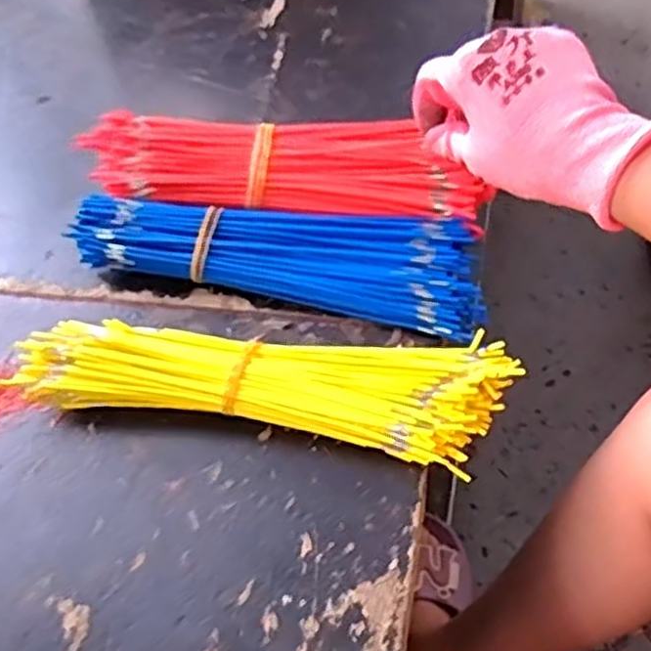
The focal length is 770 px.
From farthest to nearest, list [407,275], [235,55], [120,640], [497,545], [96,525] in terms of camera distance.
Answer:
[497,545] → [235,55] → [407,275] → [96,525] → [120,640]

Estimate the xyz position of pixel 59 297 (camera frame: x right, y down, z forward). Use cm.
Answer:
(-16.0, -1.3, 51.1)

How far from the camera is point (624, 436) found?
0.435 m

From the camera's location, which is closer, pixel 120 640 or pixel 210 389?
pixel 120 640

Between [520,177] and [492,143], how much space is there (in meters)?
0.023

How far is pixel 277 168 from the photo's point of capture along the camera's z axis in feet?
1.674

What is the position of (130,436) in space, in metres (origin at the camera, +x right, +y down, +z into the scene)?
(-0.107, 0.064, 0.444)

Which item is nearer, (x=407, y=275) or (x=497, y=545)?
(x=407, y=275)

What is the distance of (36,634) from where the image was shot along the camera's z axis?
0.385 m

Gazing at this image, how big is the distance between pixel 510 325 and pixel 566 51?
2.560 ft

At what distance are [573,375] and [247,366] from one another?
74.2 cm

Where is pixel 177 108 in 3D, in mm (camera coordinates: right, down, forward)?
(-100, -148, 601)

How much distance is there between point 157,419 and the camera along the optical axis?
0.447m

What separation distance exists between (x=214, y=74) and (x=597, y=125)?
33.5 centimetres

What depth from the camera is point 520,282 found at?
1215 mm

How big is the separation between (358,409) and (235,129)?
0.723ft

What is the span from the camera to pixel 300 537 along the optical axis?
38.8cm

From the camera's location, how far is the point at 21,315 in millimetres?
506

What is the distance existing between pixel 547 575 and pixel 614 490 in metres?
0.091

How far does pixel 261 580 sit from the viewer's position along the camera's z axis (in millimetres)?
377

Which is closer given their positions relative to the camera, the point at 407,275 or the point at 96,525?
the point at 96,525

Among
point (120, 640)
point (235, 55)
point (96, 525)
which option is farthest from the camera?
point (235, 55)

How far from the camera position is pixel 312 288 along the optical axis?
47.4 centimetres
